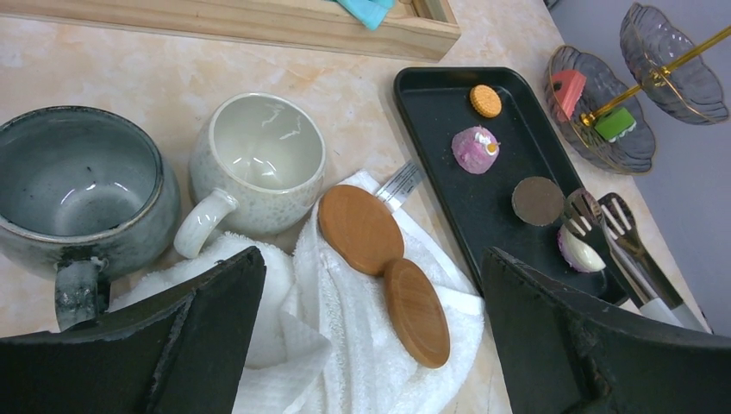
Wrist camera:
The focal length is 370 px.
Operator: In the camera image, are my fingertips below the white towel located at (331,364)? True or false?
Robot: False.
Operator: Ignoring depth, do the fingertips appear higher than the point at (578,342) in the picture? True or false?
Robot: True.
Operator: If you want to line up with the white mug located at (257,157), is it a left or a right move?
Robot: Left.
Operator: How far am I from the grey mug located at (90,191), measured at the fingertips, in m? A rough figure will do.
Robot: About 0.23 m.
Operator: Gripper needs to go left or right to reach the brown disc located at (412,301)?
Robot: From what I can see, right.
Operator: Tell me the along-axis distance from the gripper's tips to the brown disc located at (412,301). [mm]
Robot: It's 51 mm.
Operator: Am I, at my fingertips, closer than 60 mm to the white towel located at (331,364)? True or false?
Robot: False
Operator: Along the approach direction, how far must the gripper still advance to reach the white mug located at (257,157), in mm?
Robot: Still 156 mm.
